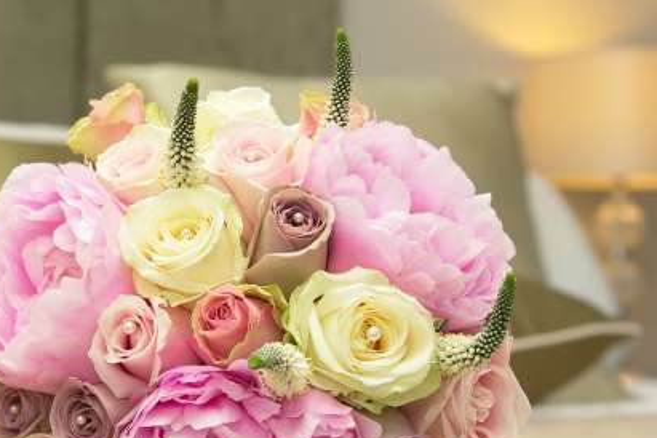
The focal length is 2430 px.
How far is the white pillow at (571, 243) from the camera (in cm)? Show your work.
Edges: (530, 171), (596, 308)
Physical span: about 14.8 cm
Apparent span = sqrt((596 - 530)^2 + (308 - 171)^2) = 152 px
Distance from the camera = focal length * physical span / apparent span = 2430 * 14.8 / 152 = 236.6 cm
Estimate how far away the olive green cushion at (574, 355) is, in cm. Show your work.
Edges: (539, 281), (539, 404)
Physical span: about 8.9 cm
Apparent span = 404 - 281 = 123 px
Distance from the camera = focal length * physical span / apparent span = 2430 * 8.9 / 123 = 175.8 cm
